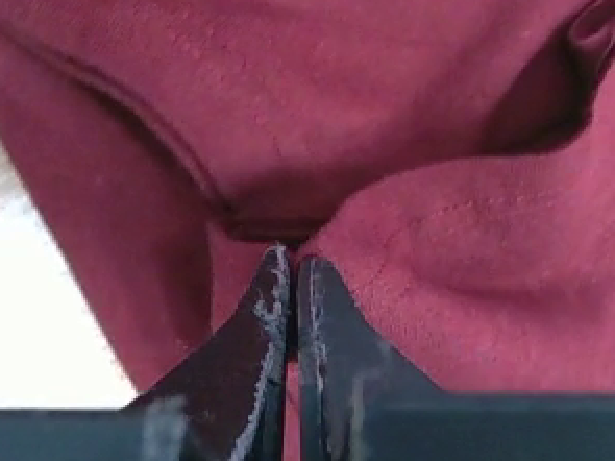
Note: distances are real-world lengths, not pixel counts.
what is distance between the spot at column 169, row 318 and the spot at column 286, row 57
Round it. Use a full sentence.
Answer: distance from the spot at column 169, row 318 to the spot at column 286, row 57 is roughly 7 cm
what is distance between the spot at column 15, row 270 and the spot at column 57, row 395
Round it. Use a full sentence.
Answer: A string stretched from the spot at column 15, row 270 to the spot at column 57, row 395 would measure 3 cm.
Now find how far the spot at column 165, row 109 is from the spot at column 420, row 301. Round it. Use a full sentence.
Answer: The straight-line distance between the spot at column 420, row 301 and the spot at column 165, row 109 is 8 cm.
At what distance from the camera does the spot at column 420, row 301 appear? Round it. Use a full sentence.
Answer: The spot at column 420, row 301 appears at a camera distance of 21 cm.
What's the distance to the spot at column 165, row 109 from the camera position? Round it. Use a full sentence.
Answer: In this image, the depth of the spot at column 165, row 109 is roughly 17 cm.
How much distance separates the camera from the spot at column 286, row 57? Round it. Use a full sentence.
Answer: The photo places the spot at column 286, row 57 at a depth of 18 cm.
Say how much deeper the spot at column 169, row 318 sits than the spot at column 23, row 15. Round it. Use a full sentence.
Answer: The depth of the spot at column 169, row 318 exceeds that of the spot at column 23, row 15 by 4 cm.
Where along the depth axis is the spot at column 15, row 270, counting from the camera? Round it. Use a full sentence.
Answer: The spot at column 15, row 270 sits 17 cm from the camera.
